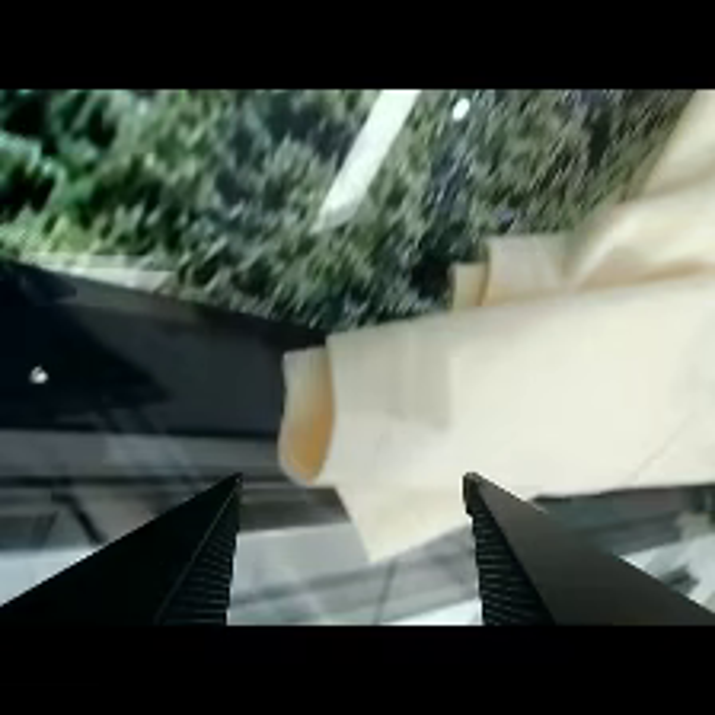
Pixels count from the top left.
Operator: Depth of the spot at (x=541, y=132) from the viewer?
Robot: 21.9 cm
